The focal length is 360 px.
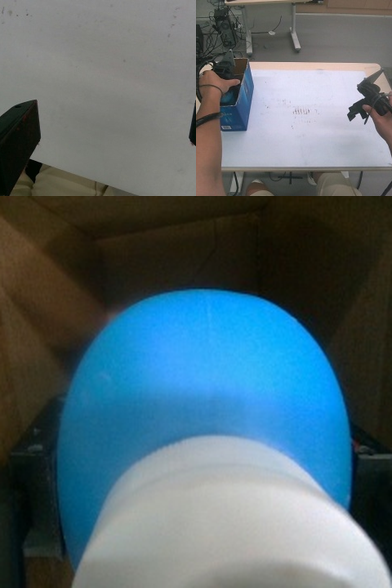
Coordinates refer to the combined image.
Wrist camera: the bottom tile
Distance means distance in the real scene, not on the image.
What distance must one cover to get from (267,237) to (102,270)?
9.9 cm

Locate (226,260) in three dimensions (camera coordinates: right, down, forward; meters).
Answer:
(0.018, -0.082, 0.226)

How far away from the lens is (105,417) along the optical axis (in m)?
0.073

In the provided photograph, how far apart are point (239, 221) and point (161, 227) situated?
48mm

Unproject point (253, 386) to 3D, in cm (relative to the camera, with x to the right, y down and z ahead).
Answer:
(1.2, -0.1, 7.5)

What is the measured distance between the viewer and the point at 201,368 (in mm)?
73

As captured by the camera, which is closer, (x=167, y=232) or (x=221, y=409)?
(x=221, y=409)

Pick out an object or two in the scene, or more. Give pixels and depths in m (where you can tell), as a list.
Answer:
- blue bottle [203, 384]: 0.072 m
- white cap [228, 531]

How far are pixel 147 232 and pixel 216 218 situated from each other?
4.2cm

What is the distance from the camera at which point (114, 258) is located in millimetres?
221

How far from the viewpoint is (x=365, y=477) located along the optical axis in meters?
0.083

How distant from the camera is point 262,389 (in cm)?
7.5

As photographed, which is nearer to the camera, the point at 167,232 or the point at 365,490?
the point at 365,490

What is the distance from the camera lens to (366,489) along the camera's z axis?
0.083 m

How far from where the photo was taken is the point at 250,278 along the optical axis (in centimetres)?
23.0

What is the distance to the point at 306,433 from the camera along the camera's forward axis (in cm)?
7.8
